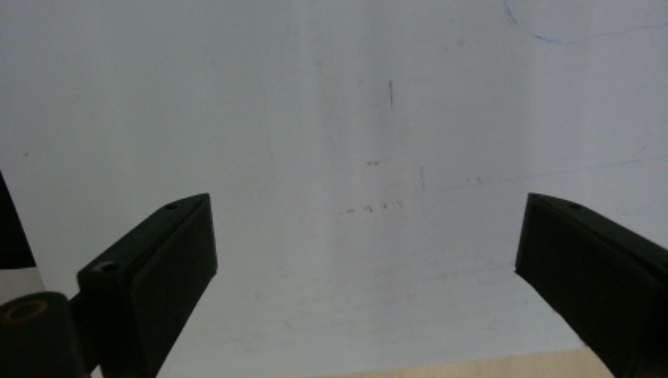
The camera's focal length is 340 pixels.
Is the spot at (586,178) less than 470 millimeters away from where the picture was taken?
yes
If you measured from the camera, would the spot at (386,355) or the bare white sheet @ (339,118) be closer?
the bare white sheet @ (339,118)
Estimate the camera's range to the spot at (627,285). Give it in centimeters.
6.3 centimeters
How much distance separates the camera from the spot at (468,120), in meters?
0.191 meters
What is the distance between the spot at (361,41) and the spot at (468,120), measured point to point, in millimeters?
73 millimeters
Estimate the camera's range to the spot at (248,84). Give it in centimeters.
18.9 centimeters
